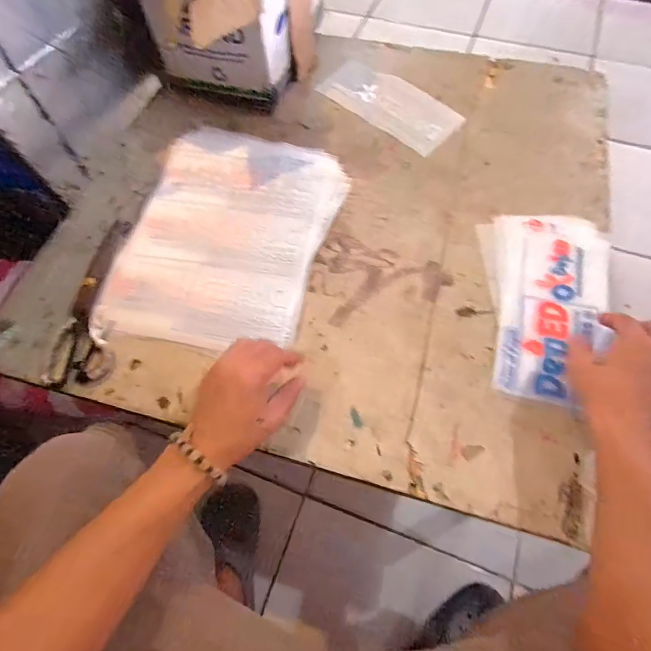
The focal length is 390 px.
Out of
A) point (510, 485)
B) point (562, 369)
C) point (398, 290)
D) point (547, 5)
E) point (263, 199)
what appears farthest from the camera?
point (547, 5)

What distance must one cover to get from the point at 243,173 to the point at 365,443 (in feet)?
1.442

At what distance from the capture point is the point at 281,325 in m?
0.487

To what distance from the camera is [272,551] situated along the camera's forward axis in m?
0.727

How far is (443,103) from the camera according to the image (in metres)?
0.666

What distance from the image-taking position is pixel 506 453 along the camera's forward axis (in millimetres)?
417

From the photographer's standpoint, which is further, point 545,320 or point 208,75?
point 208,75

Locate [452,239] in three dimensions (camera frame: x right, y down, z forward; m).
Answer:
(0.182, -0.123, 0.556)

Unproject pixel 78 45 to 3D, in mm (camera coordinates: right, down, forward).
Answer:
(-376, -427, 589)

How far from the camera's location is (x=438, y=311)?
1.664ft

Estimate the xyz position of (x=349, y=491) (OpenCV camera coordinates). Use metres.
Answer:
(0.048, 0.334, 0.778)

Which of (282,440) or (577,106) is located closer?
(282,440)

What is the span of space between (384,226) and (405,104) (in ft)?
0.869

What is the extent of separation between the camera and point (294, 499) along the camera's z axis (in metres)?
0.765

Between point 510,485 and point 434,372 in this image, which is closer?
point 510,485

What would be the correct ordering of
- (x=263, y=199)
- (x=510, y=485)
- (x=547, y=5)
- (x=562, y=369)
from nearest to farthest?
(x=510, y=485) < (x=562, y=369) < (x=263, y=199) < (x=547, y=5)

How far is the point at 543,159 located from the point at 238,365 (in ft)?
1.782

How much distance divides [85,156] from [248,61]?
1.065 ft

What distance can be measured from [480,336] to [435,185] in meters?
0.260

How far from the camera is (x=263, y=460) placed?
76.3cm

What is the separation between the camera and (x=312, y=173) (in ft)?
1.997

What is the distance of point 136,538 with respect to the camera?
31.3cm

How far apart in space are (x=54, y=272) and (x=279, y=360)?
1.237ft
